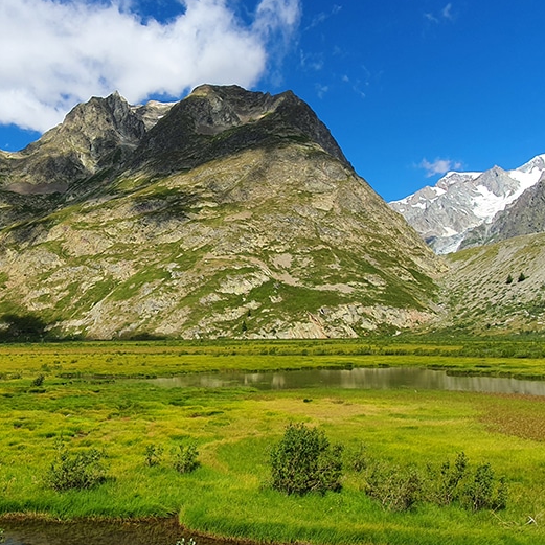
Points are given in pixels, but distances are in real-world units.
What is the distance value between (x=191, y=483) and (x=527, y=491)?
1953 cm

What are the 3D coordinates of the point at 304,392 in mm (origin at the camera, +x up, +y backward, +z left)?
(-18263, -74680, -4458)

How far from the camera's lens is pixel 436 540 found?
23.9 m

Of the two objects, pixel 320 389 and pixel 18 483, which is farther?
pixel 320 389

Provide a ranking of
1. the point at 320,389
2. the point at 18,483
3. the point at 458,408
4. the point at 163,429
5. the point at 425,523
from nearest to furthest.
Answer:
the point at 425,523 < the point at 18,483 < the point at 163,429 < the point at 458,408 < the point at 320,389

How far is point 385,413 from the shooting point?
55809 millimetres

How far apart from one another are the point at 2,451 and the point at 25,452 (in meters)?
1.75

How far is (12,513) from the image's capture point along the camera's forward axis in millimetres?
27306

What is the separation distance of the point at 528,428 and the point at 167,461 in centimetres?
3263

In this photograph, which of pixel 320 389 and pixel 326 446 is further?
pixel 320 389

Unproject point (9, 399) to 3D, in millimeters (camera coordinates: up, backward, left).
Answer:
(-17541, -65922, 35308)

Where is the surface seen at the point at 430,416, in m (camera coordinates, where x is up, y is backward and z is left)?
(-15.48, -53.77, -16.15)

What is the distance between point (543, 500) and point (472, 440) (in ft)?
44.8

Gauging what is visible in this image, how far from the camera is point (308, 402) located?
6425 centimetres

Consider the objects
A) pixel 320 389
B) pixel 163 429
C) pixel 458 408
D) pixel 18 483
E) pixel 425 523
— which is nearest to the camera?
pixel 425 523

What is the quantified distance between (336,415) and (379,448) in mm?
15627

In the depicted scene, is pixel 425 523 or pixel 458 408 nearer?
pixel 425 523

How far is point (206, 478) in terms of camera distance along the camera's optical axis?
32.1 m

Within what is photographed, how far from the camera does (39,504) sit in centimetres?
2793

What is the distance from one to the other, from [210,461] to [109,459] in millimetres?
7280

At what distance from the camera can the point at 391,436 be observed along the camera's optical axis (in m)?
43.4

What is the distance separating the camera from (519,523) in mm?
25385

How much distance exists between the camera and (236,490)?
2957 centimetres
